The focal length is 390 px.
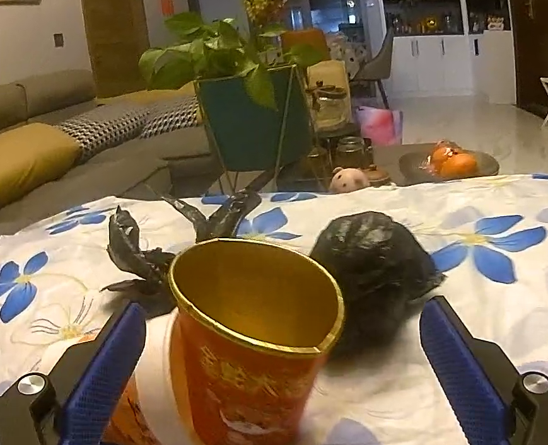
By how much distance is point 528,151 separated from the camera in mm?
2067

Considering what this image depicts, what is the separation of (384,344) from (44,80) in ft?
7.164

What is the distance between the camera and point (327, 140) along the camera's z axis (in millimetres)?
913

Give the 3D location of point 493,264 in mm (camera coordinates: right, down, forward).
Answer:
(141, 28, 223)

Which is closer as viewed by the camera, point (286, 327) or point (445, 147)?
point (286, 327)

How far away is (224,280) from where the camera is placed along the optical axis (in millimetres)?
163

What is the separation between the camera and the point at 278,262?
161mm

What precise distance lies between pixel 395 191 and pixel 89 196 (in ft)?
3.431

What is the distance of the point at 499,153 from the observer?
2.112m

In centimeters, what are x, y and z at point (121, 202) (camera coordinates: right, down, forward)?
(-20.8, -2.6, 50.3)

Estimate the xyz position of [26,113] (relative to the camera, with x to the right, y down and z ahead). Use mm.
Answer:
(-1246, -528, 1614)

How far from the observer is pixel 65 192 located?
4.040 feet

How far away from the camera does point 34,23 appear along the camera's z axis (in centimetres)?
178.7

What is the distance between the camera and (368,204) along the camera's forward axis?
39.9 centimetres

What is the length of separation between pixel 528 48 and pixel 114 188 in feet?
12.674

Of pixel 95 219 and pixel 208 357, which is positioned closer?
pixel 208 357

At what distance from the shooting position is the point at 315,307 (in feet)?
0.489

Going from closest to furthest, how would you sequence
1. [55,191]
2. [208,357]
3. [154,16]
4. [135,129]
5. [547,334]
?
[208,357] < [547,334] < [55,191] < [135,129] < [154,16]

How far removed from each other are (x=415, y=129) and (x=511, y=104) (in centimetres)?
158.6

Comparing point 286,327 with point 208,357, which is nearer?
point 208,357

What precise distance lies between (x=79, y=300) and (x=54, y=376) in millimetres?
215

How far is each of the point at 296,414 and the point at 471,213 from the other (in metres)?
0.235

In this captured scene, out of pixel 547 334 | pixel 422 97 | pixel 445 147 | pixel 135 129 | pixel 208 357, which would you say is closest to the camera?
pixel 208 357
